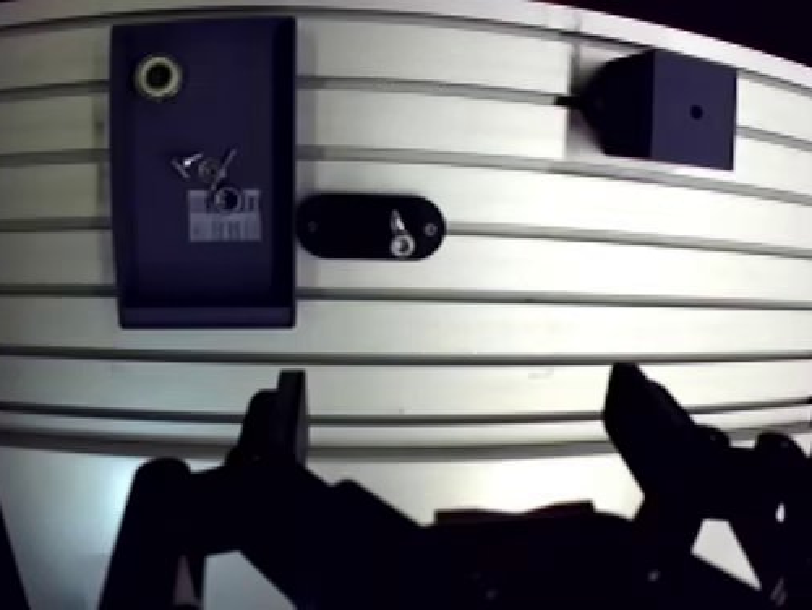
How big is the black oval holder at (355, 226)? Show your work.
True size ≈ 10.3 cm
Edges: (296, 224), (444, 229)
Size in pixels = sqrt((444 - 296)^2 + (229 - 224)^2) = 148 px
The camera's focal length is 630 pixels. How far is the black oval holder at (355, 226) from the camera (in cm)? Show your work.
Depth = focal length * true size / size in pixels = 630 * 10.3 / 148 = 43.8 cm
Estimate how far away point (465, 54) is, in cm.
41.2
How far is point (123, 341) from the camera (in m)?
0.452
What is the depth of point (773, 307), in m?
0.483
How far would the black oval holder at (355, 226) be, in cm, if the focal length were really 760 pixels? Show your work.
Depth = focal length * true size / size in pixels = 760 * 10.3 / 148 = 52.9 cm
